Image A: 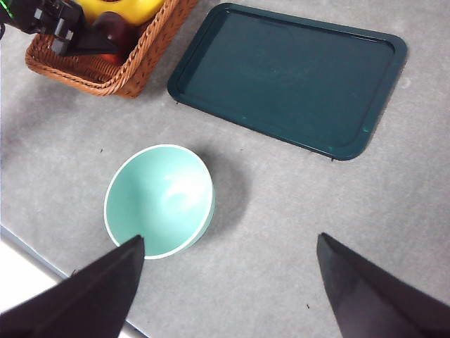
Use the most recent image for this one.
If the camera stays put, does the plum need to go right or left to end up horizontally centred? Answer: Right.
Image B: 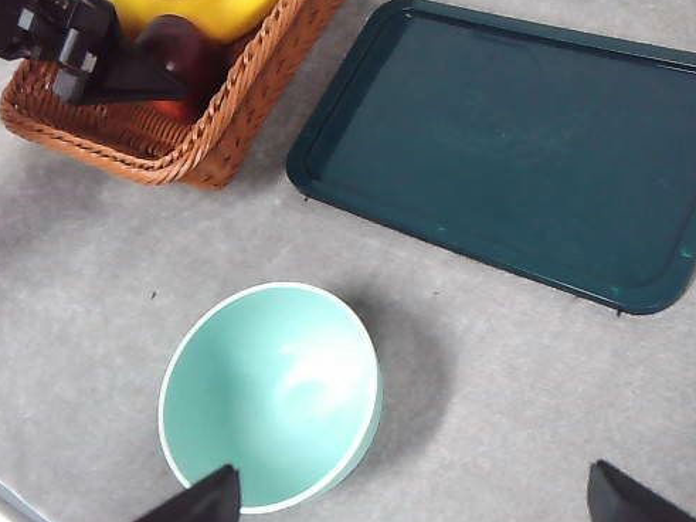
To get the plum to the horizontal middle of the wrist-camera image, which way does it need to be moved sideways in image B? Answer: Right.
